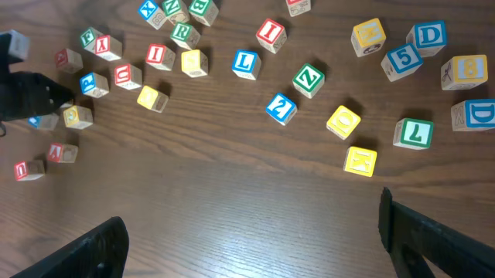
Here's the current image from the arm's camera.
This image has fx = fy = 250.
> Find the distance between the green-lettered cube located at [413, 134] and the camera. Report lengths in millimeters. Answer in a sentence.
The green-lettered cube located at [413, 134] lies at roughly 281 mm from the camera.
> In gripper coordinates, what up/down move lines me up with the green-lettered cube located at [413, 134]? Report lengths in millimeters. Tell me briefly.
The gripper should go 42 mm down.
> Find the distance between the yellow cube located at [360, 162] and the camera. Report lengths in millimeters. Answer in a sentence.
The yellow cube located at [360, 162] lies at roughly 293 mm from the camera.
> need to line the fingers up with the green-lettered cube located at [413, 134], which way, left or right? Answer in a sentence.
To center on the green-lettered cube located at [413, 134], the arm must translate right.
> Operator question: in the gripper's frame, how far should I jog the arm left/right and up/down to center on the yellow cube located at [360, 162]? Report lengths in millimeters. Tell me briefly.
The gripper should go 133 mm right and 77 mm down.
